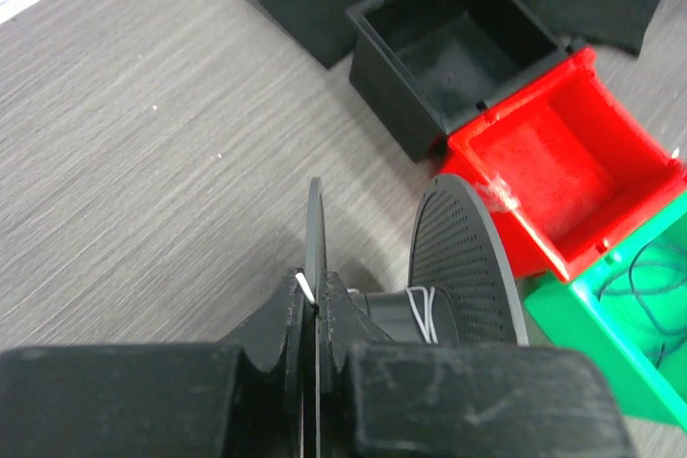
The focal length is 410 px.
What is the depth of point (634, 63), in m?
0.402
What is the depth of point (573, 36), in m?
0.398
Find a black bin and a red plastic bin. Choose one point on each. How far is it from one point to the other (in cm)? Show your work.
Black bin: pixel (449, 52), depth ≈ 38.6 cm
Red plastic bin: pixel (573, 176), depth ≈ 36.1 cm
Gap in the image plane ≈ 15.7 cm
Depth gap = 38.6 − 36.1 = 2.5 cm
Total distance = √(gap in the image plane² + depth gap²) = √(15.7² + 2.5²) = 15.9 cm
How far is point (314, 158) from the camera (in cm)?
35.0
